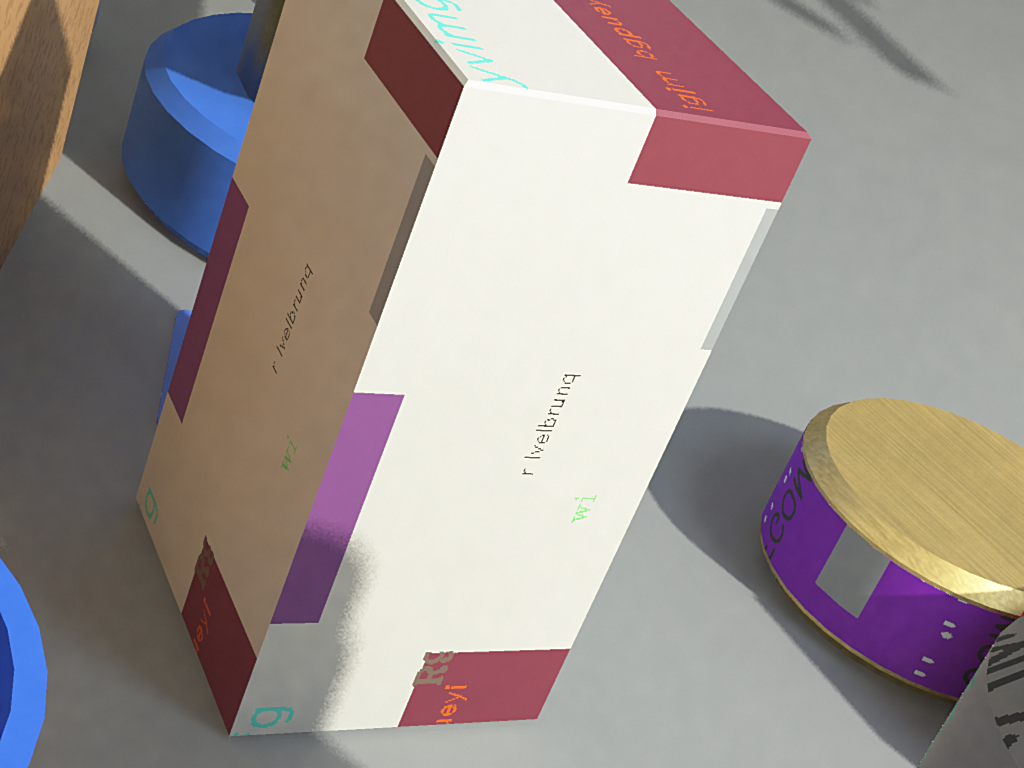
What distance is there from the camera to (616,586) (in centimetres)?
41.8

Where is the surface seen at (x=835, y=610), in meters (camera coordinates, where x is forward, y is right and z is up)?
(0.422, 0.075, -0.053)

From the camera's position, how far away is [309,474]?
1.013 ft

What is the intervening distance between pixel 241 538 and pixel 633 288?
3.43 inches

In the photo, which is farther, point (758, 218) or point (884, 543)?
point (884, 543)

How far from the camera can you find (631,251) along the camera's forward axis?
0.30 meters

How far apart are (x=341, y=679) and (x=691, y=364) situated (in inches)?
3.44

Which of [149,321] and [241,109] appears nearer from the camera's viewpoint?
[149,321]

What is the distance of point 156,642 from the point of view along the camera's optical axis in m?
0.35

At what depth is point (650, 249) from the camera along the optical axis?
0.994 ft

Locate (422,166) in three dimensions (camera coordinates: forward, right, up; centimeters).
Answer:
(27.9, -1.4, 3.3)

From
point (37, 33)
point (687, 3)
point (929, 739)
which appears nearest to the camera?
point (37, 33)

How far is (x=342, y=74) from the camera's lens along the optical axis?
305 mm

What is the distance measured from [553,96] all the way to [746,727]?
170 millimetres

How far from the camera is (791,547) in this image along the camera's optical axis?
0.43 m

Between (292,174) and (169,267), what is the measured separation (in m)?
0.16

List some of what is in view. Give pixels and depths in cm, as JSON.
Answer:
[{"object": "box", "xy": [447, 346], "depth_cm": 29.8}]

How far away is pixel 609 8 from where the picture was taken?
322mm
